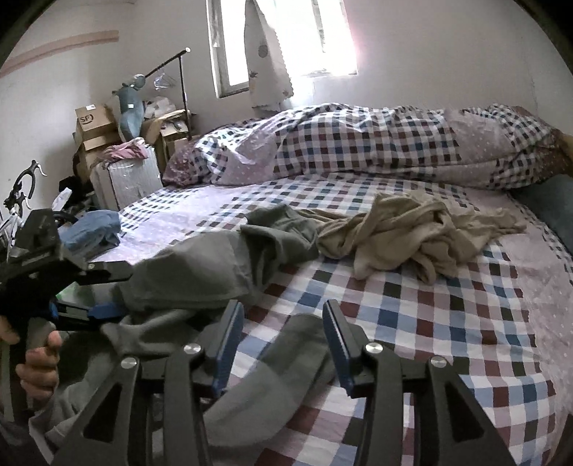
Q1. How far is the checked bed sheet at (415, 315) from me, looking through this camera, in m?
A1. 0.23 m.

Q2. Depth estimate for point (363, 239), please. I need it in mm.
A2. 316 mm.

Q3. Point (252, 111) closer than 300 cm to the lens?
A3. Yes.

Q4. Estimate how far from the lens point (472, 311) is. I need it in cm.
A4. 21 cm.

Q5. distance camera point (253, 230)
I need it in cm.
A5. 28 cm.

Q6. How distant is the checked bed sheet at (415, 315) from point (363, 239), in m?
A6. 0.13 m.

